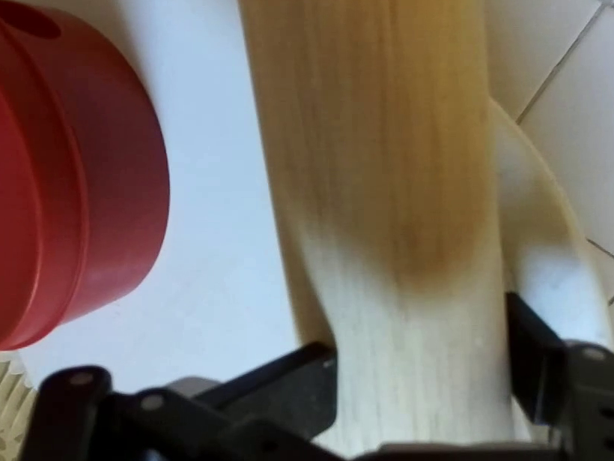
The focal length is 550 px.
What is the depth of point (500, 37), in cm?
32.8
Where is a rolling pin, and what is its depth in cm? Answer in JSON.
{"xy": [367, 48], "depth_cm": 11.2}
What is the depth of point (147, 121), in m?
0.196
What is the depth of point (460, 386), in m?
0.137
